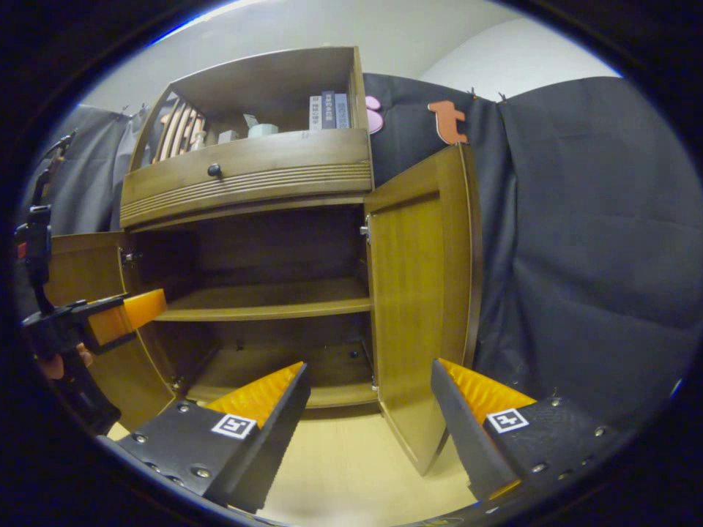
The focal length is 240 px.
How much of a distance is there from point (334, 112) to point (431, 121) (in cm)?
80.5

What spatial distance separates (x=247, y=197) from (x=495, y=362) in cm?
136.0

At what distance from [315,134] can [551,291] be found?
1027mm

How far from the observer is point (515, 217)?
2.991ft

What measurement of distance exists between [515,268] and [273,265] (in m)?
1.069

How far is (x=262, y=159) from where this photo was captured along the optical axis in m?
0.178

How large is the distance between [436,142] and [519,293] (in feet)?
2.887

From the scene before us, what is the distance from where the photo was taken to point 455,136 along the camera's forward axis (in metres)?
0.880

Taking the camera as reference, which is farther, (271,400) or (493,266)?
(493,266)

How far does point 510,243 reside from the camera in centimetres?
91.7

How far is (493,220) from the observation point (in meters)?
0.907

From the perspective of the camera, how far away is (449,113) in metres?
0.870

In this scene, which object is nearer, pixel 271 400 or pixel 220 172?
pixel 271 400

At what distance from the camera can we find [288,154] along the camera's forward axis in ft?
0.597

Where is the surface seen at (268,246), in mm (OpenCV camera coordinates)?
(-130, -31, 349)

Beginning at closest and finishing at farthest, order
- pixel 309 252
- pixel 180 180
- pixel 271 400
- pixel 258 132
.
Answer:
1. pixel 271 400
2. pixel 180 180
3. pixel 258 132
4. pixel 309 252

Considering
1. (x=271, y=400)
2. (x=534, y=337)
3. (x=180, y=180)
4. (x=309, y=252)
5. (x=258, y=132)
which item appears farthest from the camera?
(x=534, y=337)

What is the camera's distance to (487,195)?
89.3 centimetres

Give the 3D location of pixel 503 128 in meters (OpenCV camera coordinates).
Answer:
(0.827, -0.873, 0.896)

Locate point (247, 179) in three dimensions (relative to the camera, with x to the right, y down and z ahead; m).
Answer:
(-0.090, -0.081, 0.175)

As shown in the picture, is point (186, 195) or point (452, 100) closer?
point (186, 195)

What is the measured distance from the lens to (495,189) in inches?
34.94

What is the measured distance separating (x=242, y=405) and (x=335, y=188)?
18.2 cm
